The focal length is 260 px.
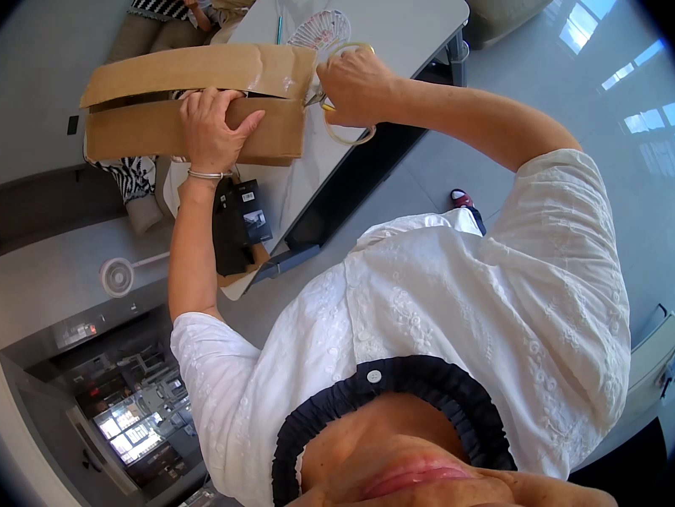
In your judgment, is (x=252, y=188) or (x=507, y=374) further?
(x=252, y=188)

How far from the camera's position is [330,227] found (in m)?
1.479

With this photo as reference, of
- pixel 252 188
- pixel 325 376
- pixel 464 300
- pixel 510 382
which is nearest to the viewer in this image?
pixel 510 382

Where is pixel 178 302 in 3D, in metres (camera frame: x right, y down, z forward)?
(-0.205, 0.063, 0.284)

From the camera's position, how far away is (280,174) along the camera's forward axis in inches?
28.27

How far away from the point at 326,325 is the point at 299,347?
0.106ft

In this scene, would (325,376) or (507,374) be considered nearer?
(507,374)

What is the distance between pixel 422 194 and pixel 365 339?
115.1cm

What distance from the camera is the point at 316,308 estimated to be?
256 mm

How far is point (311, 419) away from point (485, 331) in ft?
0.433

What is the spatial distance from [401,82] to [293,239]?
1209 mm

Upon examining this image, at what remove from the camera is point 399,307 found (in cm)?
20.0

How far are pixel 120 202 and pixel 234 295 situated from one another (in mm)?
1648

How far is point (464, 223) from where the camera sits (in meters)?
0.371

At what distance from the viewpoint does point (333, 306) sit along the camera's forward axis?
25.1 cm

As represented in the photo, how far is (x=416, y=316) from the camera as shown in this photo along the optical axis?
0.600ft

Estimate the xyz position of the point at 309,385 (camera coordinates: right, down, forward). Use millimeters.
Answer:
(-21, 101, 180)

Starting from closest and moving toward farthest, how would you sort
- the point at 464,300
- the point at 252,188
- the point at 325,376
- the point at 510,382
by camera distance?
the point at 510,382
the point at 464,300
the point at 325,376
the point at 252,188

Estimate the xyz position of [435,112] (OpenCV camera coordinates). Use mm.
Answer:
(91, -129, 200)

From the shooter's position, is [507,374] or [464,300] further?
[464,300]

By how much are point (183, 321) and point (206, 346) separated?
0.052 metres

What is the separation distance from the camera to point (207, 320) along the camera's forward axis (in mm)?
280

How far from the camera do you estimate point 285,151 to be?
1.052ft
